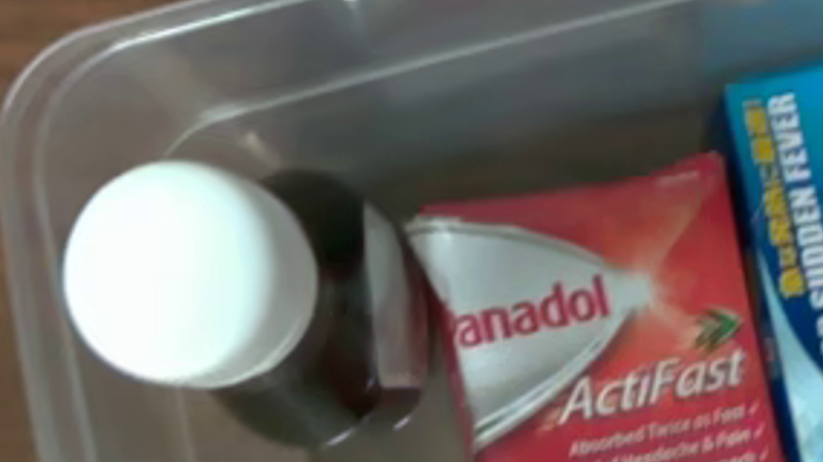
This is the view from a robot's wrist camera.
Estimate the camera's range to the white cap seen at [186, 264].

The depth is 12.1 centimetres.

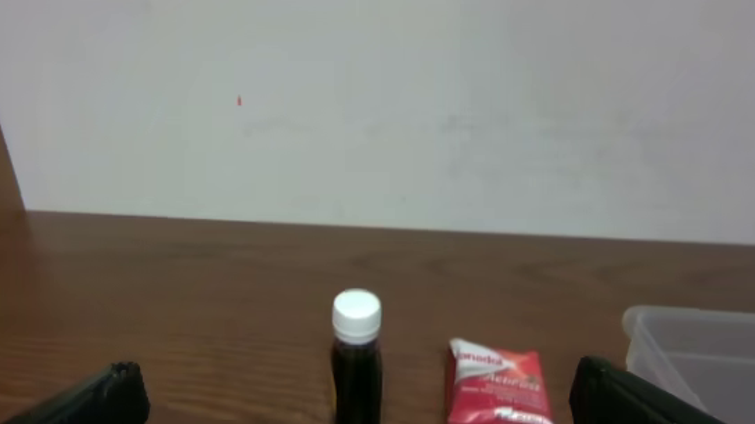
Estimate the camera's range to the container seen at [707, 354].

The depth is 29.3 centimetres.

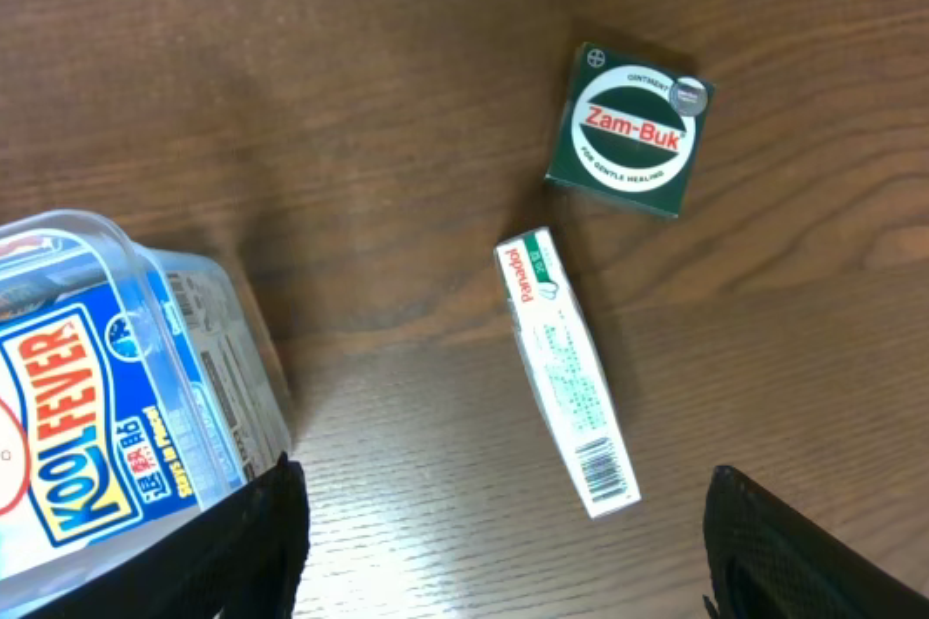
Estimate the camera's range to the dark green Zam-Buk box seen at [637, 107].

The depth is 25.0 centimetres.

